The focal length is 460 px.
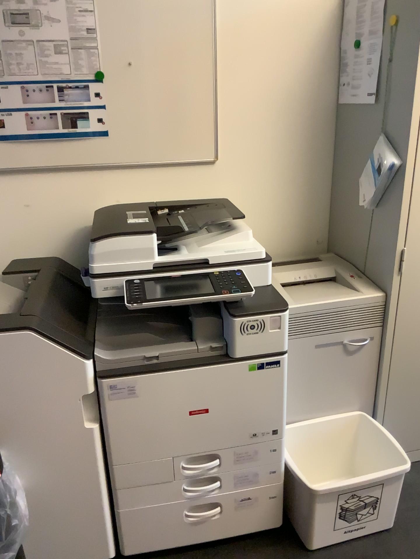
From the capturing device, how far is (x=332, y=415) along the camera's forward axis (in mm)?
1852

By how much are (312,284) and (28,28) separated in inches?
53.6

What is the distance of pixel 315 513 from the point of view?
62.3 inches

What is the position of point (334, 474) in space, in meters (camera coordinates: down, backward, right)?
(0.82, -1.89, 0.51)

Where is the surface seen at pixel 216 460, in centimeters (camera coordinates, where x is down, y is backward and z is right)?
(62, -154, 2)

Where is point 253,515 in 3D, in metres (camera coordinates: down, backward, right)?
(0.86, -1.65, 0.16)

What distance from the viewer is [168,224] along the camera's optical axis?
1.54 metres

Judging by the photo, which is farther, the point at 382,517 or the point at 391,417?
the point at 391,417

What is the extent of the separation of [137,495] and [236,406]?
44 cm

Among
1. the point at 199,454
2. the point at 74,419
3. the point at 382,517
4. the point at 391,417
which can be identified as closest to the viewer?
the point at 74,419

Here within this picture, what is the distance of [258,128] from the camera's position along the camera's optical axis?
1885 mm

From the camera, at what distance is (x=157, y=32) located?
1675mm

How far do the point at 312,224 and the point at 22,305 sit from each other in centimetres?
126

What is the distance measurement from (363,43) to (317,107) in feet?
0.98

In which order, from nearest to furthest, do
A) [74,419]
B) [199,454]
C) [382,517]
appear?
[74,419]
[199,454]
[382,517]

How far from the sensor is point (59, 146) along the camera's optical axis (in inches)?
67.9

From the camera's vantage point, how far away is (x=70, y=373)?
1.33 m

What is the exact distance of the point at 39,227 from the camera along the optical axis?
1821mm

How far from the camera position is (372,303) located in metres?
1.72

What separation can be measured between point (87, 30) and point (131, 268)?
34.3 inches

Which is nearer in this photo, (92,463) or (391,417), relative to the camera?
(92,463)

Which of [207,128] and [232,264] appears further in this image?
[207,128]

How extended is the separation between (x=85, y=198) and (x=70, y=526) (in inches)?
45.7
